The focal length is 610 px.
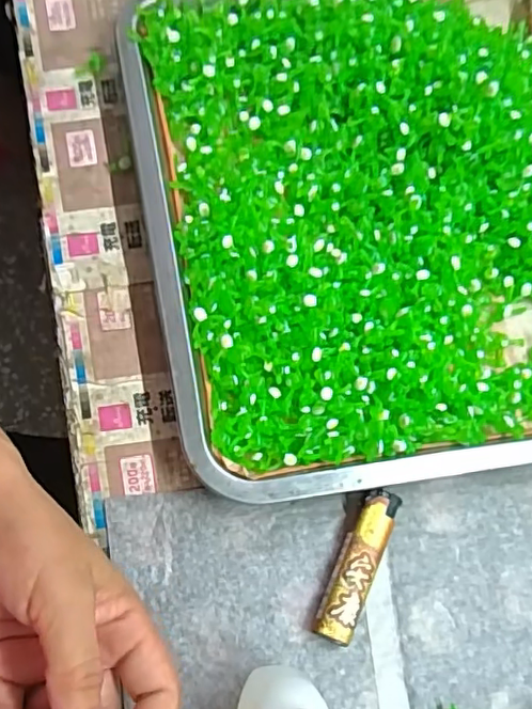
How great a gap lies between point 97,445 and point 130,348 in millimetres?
58

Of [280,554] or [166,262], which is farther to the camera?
[166,262]

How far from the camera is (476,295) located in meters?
0.371

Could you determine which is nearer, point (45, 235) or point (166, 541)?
point (166, 541)

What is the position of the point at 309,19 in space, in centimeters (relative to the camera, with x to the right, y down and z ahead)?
(1.8, -17.5, 42.4)

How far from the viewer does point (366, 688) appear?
0.901 ft

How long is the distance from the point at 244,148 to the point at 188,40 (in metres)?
0.070

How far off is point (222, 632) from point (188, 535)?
2.04 inches

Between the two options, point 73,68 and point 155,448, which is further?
point 73,68

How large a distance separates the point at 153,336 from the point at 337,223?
0.119 meters

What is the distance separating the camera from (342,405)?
12.72 inches

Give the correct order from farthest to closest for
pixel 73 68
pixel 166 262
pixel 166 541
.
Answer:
pixel 73 68 → pixel 166 262 → pixel 166 541

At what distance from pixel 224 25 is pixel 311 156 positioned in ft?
0.298

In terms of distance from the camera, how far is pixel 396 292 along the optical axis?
35.5 centimetres

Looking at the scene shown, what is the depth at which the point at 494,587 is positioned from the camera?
0.307 m

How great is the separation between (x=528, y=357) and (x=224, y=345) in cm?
16.8

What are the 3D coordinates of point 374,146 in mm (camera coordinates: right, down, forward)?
(55, -103, 396)

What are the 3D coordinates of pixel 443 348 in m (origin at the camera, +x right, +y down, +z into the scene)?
(0.091, 0.005, 0.350)

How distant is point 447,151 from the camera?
390mm

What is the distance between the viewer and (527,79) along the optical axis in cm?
40.2

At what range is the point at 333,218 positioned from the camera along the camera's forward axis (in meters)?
0.378

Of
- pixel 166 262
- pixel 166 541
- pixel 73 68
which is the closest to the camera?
pixel 166 541

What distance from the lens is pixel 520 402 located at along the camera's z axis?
0.345 metres
